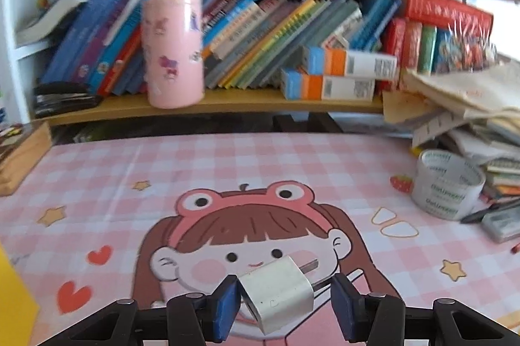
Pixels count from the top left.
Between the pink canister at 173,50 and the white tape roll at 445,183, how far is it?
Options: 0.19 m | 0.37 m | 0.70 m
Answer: 0.37 m
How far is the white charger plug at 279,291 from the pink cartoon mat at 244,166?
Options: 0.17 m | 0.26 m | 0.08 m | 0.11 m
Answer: 0.26 m
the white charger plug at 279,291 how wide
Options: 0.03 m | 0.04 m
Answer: 0.03 m
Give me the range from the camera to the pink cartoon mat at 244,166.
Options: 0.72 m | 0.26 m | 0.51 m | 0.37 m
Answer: 0.37 m
